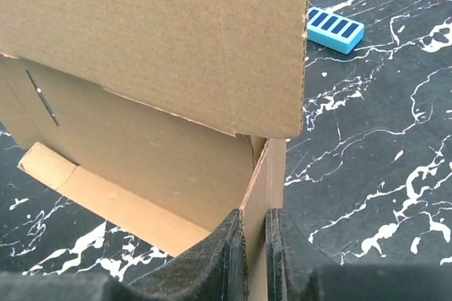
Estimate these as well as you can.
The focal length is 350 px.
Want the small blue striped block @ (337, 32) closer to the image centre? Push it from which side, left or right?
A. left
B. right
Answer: B. right
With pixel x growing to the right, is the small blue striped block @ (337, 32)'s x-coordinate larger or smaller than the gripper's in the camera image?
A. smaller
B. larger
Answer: B. larger
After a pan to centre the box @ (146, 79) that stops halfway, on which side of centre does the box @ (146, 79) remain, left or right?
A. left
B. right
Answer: A. left
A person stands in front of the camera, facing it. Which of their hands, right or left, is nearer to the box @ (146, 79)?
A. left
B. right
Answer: B. right
